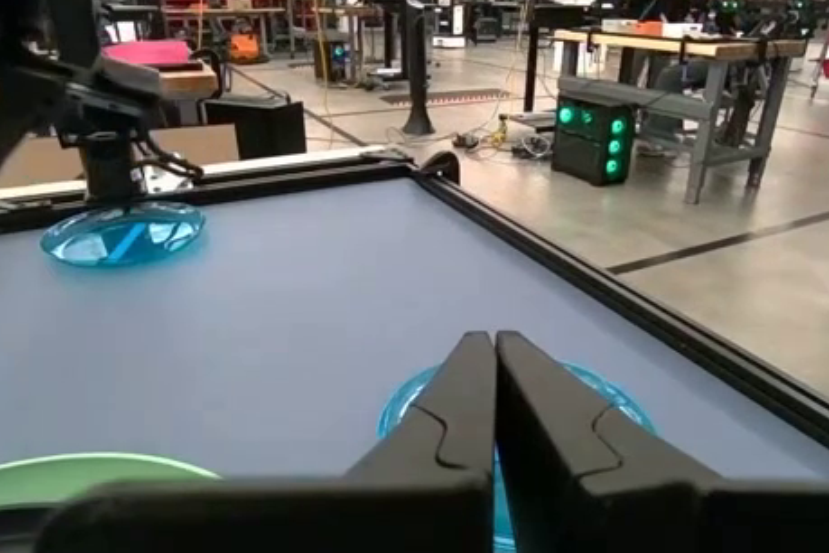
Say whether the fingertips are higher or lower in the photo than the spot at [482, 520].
higher
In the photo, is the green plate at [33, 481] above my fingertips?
no
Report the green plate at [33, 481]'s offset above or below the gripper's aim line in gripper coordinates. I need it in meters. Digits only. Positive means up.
-0.138
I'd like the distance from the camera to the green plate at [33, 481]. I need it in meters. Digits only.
0.280
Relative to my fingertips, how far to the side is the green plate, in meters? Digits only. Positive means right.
-0.206
